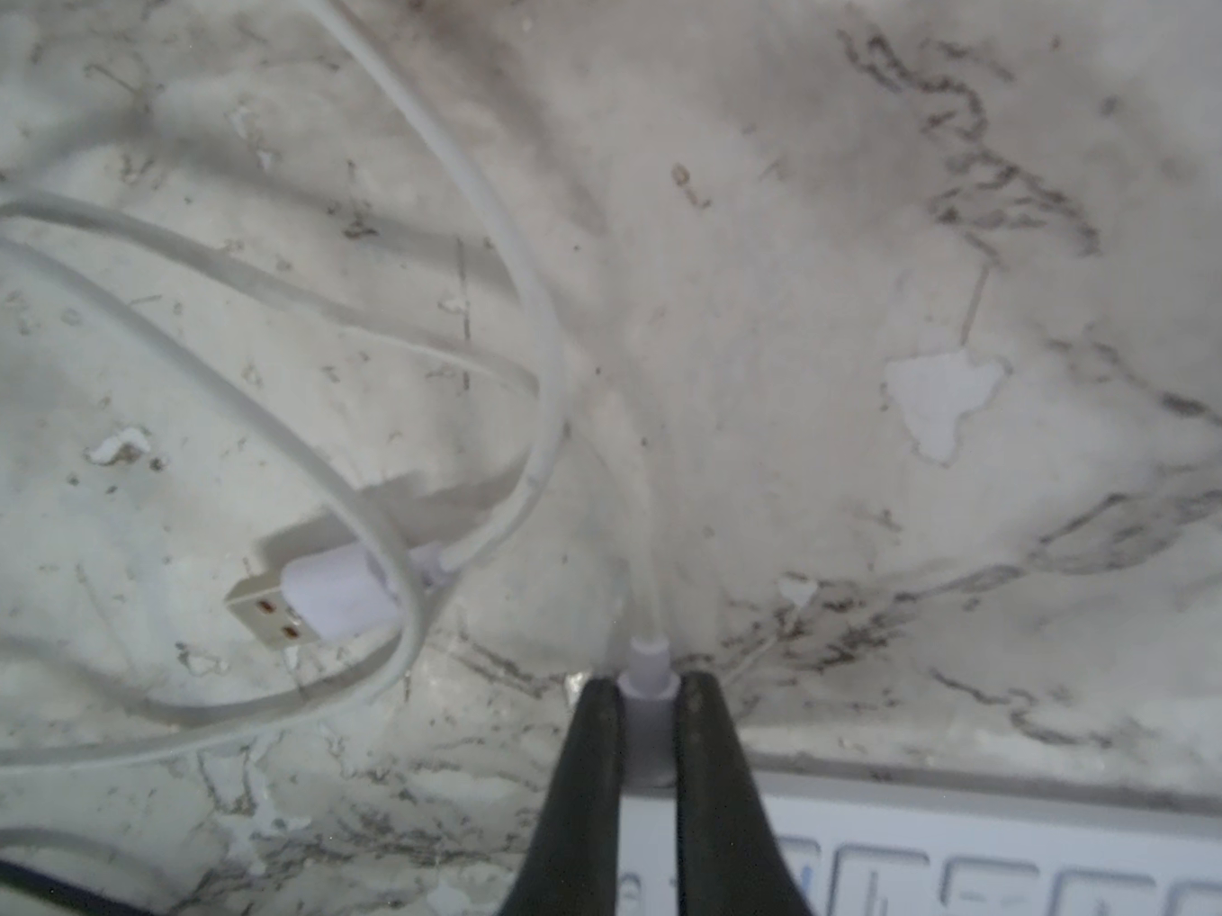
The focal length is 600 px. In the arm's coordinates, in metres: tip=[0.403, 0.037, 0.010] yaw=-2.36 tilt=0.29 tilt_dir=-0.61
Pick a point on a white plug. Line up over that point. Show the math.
White plug: pixel (648, 665)
Going straight down, the gripper lands at: (636, 717)
Offset right in the image ≈ 0.001 m
Offset up in the image ≈ 0.008 m
Image right, in the arm's axes = (cos(yaw), sin(yaw)) = (cos(-2.36), sin(-2.36)) = (-0.710, -0.704)
Image up, in the arm's axes = (-sin(yaw), cos(yaw)) = (0.704, -0.710)
Move = offset right × image right + offset up × image up = 0.001 × (-0.710, -0.704) + 0.008 × (0.704, -0.710) = (0.005, -0.006) m
New position = tip + move = (0.403, 0.037) + (0.005, -0.006) = (0.408, 0.031) m
Distance to move = √(0.005² + (-0.006)²) = 0.008 m
Lined up before the move (within 0.02 m)? 0.008 < 0.02, so yes
